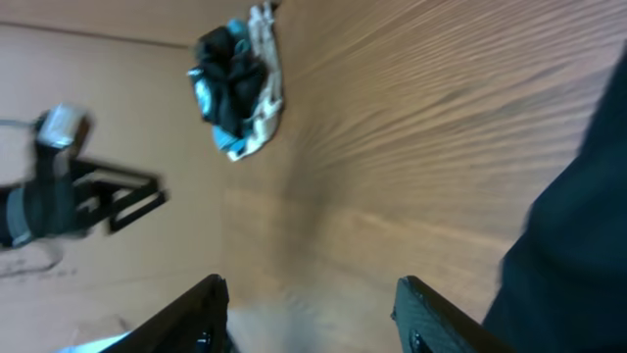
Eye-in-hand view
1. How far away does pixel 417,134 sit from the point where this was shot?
roughly 31.4 cm
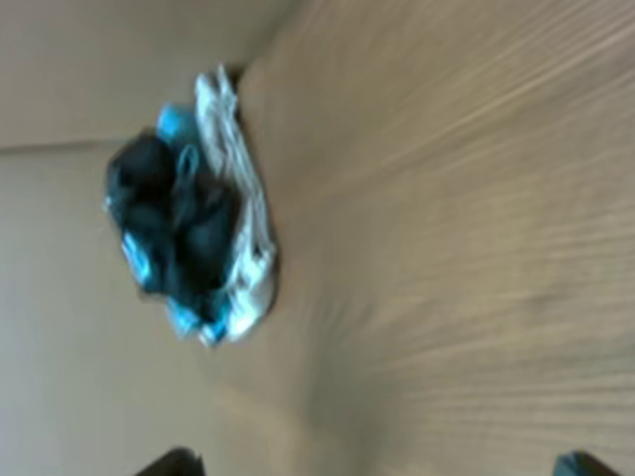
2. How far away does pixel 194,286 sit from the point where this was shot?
roughly 63.2 cm
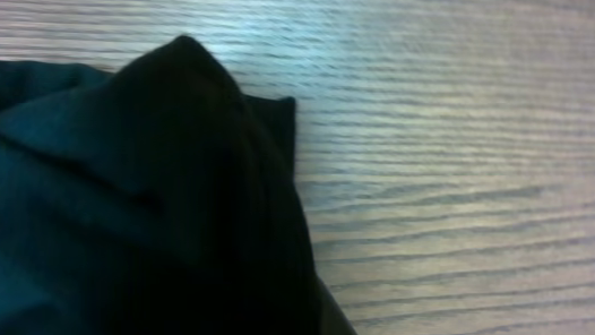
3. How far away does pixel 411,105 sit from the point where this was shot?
roughly 16.2 cm
